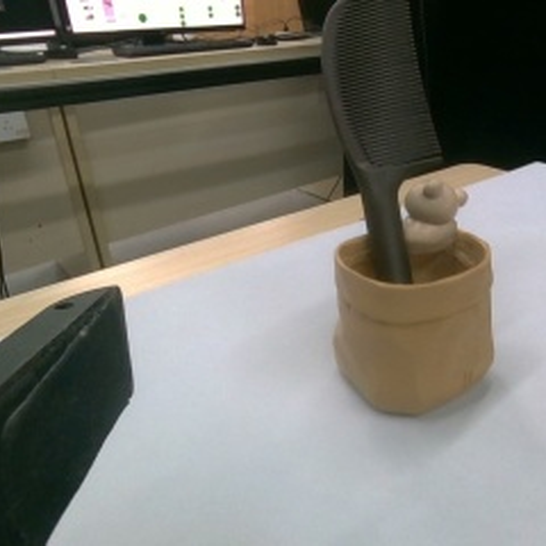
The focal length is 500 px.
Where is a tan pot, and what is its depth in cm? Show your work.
Pixel: (415, 335)
Endpoints: (337, 323), (490, 323)
Size in the image = 490 - 337 = 153 px
Actual size ~ 7.5 cm
Distance = focal length * actual size / size in the image = 500 * 7.5 / 153 = 24.5 cm
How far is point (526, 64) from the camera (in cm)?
102.6
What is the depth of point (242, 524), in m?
0.202
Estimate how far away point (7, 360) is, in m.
0.066
